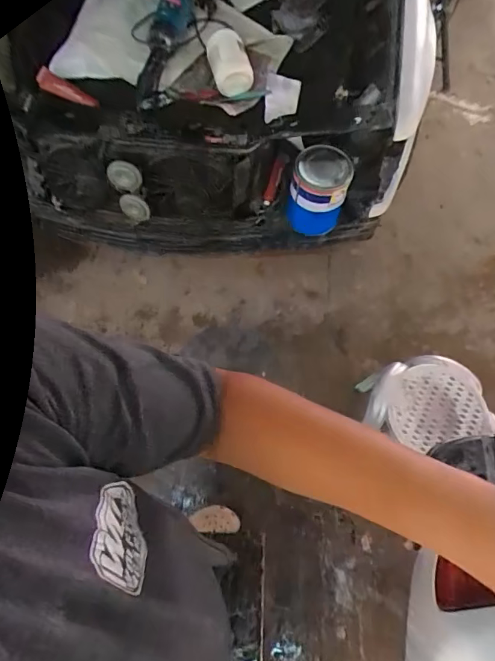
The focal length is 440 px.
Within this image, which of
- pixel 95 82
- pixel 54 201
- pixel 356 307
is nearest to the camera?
pixel 95 82

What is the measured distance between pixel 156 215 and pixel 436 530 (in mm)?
1229

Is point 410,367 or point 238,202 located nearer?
point 410,367

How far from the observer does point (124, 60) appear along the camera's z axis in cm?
119.8

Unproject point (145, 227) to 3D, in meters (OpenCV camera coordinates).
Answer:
(-0.323, -0.327, 1.386)

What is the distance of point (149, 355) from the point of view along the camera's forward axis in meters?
0.369

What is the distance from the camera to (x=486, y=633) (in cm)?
47.5

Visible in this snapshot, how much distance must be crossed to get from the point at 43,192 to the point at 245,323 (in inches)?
35.18

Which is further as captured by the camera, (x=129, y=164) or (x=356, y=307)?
(x=356, y=307)

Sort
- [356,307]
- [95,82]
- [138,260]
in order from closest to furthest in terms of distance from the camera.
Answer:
[95,82] < [356,307] < [138,260]

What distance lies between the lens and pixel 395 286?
185.7cm

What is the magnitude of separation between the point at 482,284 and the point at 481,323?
0.639 feet

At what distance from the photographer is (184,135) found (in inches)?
47.77

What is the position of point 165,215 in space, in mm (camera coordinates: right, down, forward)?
(-252, -352, 1344)

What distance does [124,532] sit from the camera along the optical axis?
0.330m

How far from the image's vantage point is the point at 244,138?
1.197m

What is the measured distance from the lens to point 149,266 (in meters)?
1.993

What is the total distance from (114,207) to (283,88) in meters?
0.617

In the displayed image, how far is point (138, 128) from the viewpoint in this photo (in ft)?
3.812

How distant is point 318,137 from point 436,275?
0.912 meters

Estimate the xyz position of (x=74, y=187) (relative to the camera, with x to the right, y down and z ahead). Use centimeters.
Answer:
(-52.9, -43.8, 134.2)

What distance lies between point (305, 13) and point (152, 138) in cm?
58.0

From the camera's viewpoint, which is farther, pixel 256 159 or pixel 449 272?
pixel 449 272
